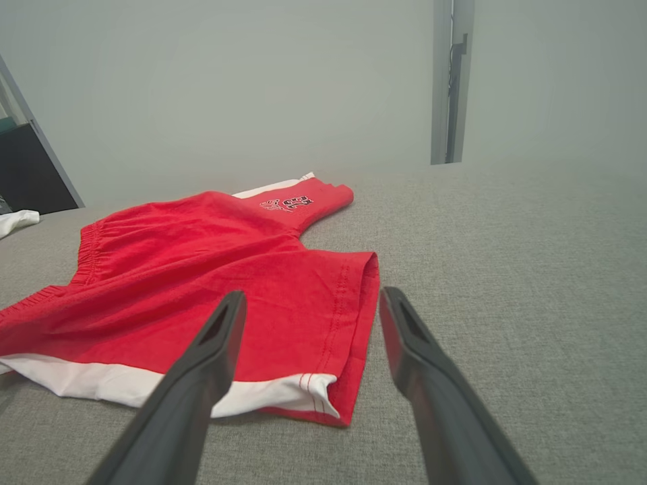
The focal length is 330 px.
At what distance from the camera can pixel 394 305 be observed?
0.317 feet

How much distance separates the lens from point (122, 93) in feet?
2.487

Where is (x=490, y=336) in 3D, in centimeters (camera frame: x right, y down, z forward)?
(10.5, 5.9, 20.9)

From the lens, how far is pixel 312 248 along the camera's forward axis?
1.020ft

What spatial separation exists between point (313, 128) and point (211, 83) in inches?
9.42

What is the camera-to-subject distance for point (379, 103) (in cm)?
72.3

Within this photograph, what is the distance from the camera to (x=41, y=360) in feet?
0.734

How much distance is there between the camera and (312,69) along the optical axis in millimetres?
701

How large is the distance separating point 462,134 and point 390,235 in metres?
0.537

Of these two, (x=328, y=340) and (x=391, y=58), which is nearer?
(x=328, y=340)

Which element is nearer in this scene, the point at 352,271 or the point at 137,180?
the point at 352,271

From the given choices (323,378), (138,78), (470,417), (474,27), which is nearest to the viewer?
(470,417)

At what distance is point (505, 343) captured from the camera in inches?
8.02

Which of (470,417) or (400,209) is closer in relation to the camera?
(470,417)

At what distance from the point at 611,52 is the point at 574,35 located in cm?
7.8

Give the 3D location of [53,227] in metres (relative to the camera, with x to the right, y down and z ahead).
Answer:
(-0.414, -0.024, 0.488)

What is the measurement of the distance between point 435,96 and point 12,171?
1.685m

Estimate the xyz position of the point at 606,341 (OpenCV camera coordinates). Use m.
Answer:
(0.167, 0.058, 0.196)

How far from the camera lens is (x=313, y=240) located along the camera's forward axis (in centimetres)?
32.2

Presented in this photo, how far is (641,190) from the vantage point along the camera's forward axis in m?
0.348

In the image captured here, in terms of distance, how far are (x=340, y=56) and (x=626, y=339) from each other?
0.663 meters

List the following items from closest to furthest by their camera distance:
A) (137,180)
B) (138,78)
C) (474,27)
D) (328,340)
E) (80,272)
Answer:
(328,340), (80,272), (474,27), (138,78), (137,180)

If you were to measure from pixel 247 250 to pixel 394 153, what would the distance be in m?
0.569
